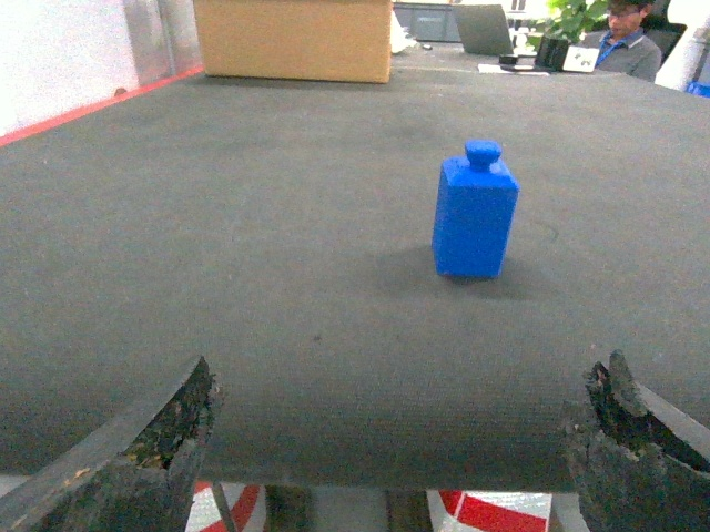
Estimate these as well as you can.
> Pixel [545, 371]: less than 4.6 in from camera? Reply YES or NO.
NO
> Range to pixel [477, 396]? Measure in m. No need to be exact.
about 0.24 m
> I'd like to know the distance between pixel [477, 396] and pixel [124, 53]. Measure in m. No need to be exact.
about 1.03 m
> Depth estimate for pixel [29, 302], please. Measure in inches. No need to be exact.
about 11 in
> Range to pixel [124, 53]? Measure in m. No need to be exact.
about 0.92 m
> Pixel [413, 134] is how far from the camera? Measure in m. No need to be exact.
about 0.68 m
